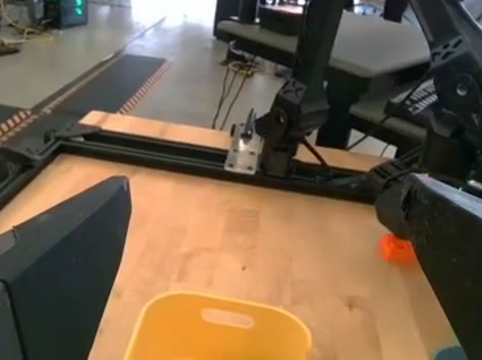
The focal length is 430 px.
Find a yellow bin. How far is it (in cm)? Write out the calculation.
Pixel: (197, 326)
Edges: (136, 325), (305, 325)
Apparent size = 305 − 136 = 169 px
Physical size ≈ 14.1 cm
Distance = focal length × physical size ÷ apparent size = 430 × 14.1 ÷ 169 = 35.9 cm
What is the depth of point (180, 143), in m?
0.766
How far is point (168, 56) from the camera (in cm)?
423.4
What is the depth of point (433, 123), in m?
0.471
